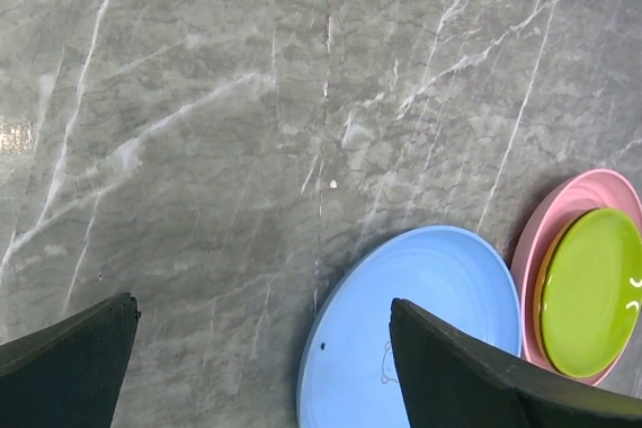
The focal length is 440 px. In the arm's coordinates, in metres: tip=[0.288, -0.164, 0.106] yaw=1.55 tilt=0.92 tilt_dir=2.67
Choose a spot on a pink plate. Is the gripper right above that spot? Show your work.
Pink plate: at (600, 188)
Where the gripper would land: (179, 274)
Gap right in the image ≈ 0.368 m
Gap up in the image ≈ 0.060 m
Image right, in the arm's axes = (cos(yaw), sin(yaw)) = (cos(1.55), sin(1.55)) = (0.021, 1.000)
Image up, in the arm's axes = (-sin(yaw), cos(yaw)) = (-1.000, 0.021)
Move = gap right · image right + gap up · image up = 0.368 · (0.021, 1.000) + 0.060 · (-1.000, 0.021) = (-0.052, 0.369) m
Target = tip + move = (0.288, -0.164) + (-0.052, 0.369) = (0.236, 0.205) m
Length of the move = √((-0.052)² + 0.369²) = 0.373 m
Lined up (within 0.02 m)? 0.373 ≥ 0.02, so no
